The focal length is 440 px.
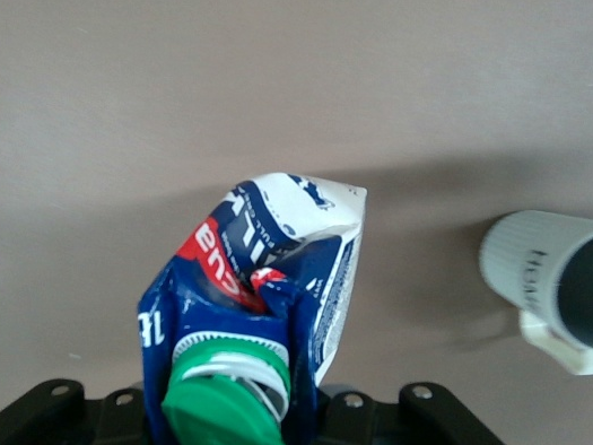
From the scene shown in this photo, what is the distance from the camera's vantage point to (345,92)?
344mm

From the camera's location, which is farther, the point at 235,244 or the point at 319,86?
the point at 319,86

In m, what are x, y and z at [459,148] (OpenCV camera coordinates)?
(0.130, -0.060, 0.357)

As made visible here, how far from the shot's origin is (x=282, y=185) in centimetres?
13.3

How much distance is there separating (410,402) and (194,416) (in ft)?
0.164

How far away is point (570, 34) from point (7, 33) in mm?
439

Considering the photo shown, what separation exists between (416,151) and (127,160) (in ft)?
0.760

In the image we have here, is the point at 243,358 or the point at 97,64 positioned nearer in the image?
the point at 243,358

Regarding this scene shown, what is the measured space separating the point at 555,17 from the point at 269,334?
1.206ft

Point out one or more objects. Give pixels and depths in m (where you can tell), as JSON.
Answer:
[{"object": "carton", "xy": [273, 243], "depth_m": 0.126}, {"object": "cup", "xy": [559, 285]}]

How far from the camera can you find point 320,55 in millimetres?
339

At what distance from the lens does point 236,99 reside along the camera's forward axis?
0.341 metres

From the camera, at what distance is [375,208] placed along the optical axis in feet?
1.182

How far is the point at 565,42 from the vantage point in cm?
34.9

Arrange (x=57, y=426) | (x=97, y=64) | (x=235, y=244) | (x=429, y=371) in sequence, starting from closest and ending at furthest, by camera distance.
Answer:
(x=57, y=426), (x=235, y=244), (x=97, y=64), (x=429, y=371)

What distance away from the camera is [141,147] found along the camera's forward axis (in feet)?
1.121

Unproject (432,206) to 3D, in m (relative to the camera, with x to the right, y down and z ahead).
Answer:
(0.110, -0.014, 0.363)

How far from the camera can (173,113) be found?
1.113 feet
